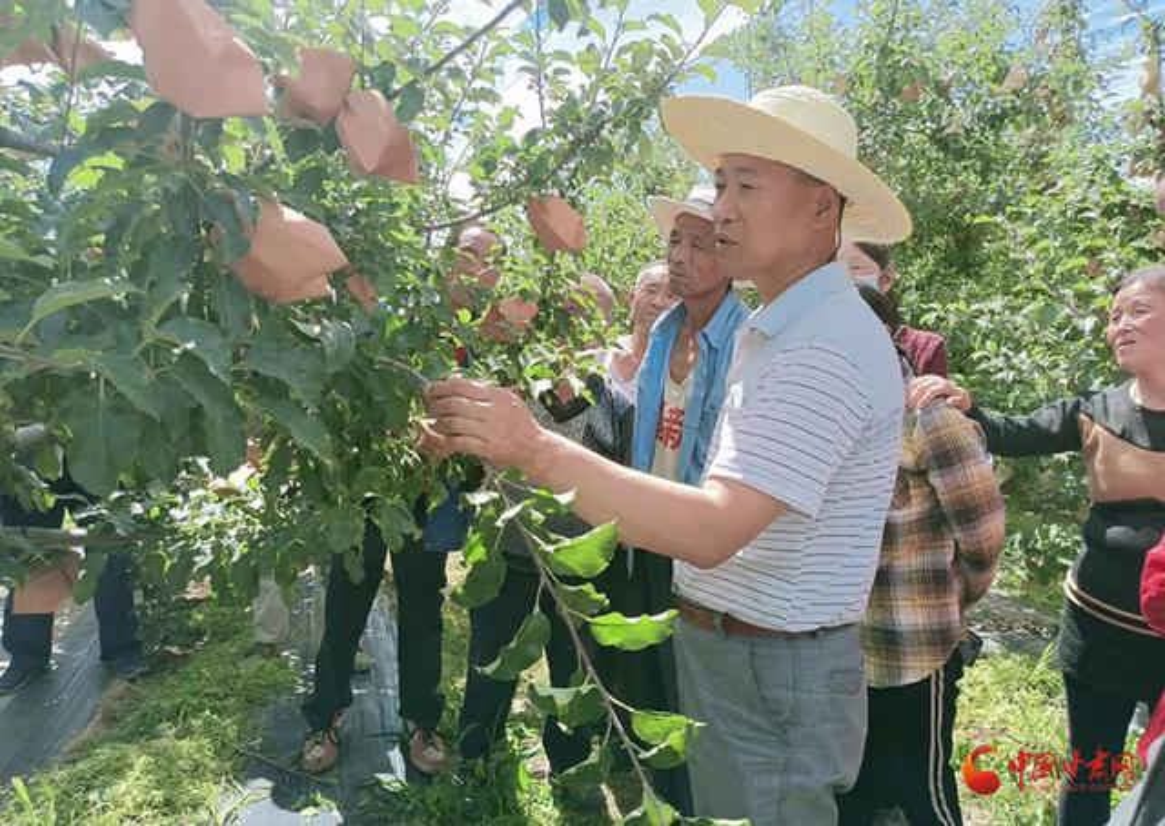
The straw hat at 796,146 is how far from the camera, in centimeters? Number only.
188.6

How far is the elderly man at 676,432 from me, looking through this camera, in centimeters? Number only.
271.4

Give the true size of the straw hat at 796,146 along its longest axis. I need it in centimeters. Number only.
38.5

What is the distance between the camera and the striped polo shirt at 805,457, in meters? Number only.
1.719

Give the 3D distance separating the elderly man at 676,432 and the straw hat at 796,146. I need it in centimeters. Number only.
92.9

